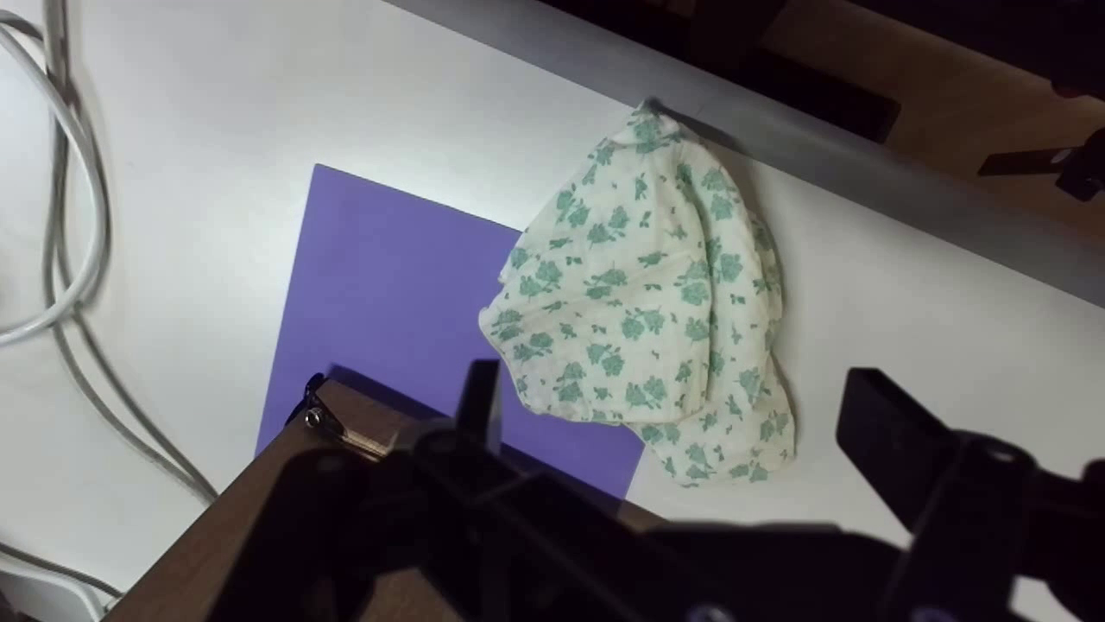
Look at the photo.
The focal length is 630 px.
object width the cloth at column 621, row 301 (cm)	20.8
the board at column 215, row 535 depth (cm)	34.0
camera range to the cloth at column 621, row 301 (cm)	36.7
